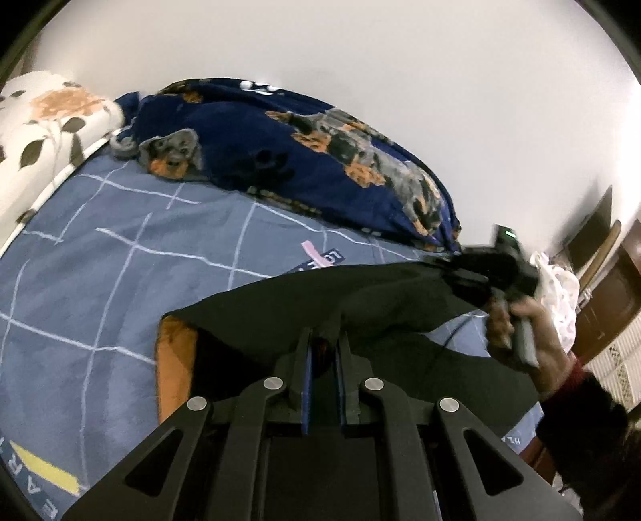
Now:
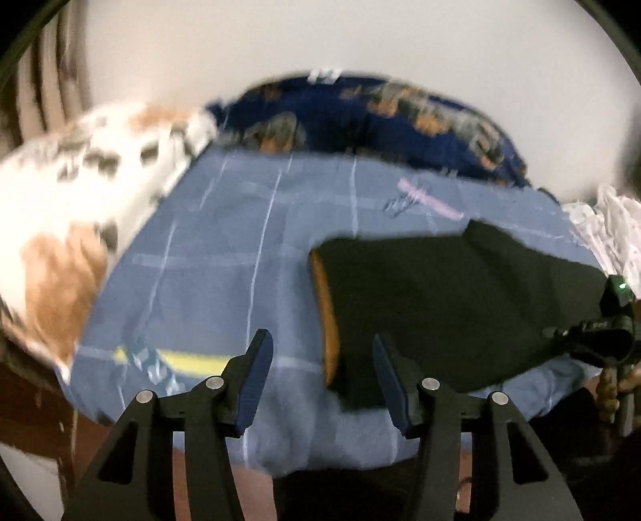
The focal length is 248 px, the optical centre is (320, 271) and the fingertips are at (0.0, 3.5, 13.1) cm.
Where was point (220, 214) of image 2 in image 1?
[67, 266]
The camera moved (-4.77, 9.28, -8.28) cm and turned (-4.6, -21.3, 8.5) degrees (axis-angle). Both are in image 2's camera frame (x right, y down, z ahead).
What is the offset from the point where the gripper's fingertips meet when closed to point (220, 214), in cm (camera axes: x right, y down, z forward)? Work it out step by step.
Match in image 1: (67, 266)
Lens distortion: too large to triangulate
Depth ≈ 32.2 cm
Right of the camera ≈ -14.0 cm
Down from the camera ≈ -8.0 cm
From the fingertips = (right, down, depth) − fingertips = (-14.0, -8.0, 32.2) − (0.0, 3.5, 13.1) = (-14.0, -11.5, 19.1) cm
Would the fingertips close on that exact spot? no
